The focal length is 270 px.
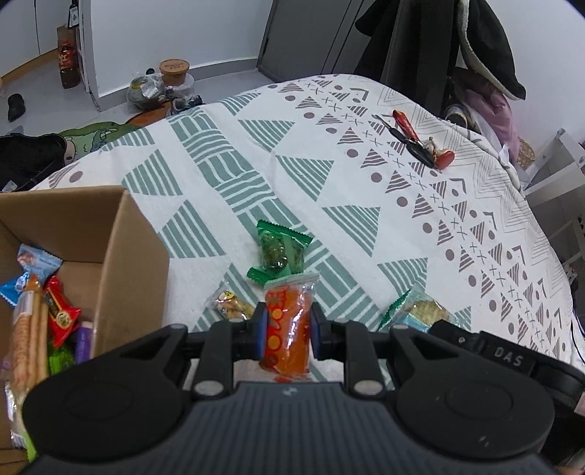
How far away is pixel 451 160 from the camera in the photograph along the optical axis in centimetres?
38.8

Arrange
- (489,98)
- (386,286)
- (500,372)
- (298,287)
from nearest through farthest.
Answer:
1. (500,372)
2. (298,287)
3. (386,286)
4. (489,98)

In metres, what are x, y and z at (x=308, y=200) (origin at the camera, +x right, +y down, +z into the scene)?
(0.021, -0.046, 0.291)

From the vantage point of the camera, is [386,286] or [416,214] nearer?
[386,286]

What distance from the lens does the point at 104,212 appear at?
13.4 cm

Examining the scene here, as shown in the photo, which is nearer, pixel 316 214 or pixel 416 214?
pixel 316 214

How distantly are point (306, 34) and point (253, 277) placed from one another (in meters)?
1.34

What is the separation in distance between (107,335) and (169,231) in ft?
0.50

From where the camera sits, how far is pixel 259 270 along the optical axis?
214mm

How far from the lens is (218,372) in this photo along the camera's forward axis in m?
0.07

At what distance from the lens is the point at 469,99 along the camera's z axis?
0.53 m

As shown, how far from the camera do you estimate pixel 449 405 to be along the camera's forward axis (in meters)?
0.05

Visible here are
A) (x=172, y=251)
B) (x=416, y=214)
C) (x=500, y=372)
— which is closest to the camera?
(x=500, y=372)

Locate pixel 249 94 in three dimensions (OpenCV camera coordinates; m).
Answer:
(-0.059, -0.226, 0.367)

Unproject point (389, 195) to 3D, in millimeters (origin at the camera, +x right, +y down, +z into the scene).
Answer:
(128, -60, 326)

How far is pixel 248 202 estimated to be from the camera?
0.885 ft

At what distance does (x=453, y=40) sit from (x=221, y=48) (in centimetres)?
113.0

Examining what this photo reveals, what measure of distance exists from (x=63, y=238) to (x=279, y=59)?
1487 mm

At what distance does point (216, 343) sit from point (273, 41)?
1.60 metres

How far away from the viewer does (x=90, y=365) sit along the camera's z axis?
5.7 cm

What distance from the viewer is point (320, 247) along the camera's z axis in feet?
0.86

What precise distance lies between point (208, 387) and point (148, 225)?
117 mm

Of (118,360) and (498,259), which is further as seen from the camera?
(498,259)
